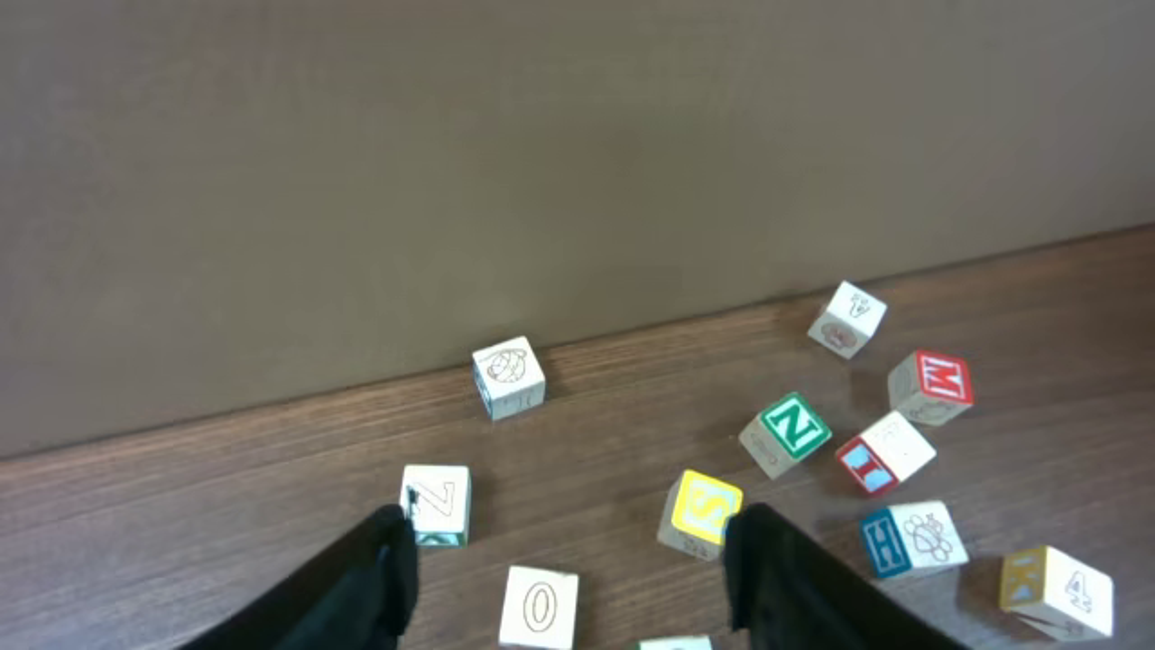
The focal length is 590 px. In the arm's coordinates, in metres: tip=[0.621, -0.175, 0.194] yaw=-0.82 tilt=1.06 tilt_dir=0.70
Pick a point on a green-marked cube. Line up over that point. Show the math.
Green-marked cube: pixel (437, 502)
Spot straight below the gripper: below the picture
Offset right in the picture ≈ -0.047 m
Offset up in the picture ≈ 0.056 m
Picture right, in the arm's axes = (cos(yaw), sin(yaw)) = (cos(-0.82), sin(-0.82)) = (0.682, -0.731)
Picture up, in the arm's axes = (-sin(yaw), cos(yaw)) = (0.731, 0.682)
Move = offset right * picture right + offset up * picture up = -0.047 * (0.682, -0.731) + 0.056 * (0.731, 0.682) = (0.009, 0.073) m
Goal = tip + move = (0.621, -0.175) + (0.009, 0.073) = (0.630, -0.102) m
Distance to move = sqrt(0.009^2 + 0.073^2) = 0.074 m
Lined up before moving (within 0.02 m)? 0.074 >= 0.02, so no
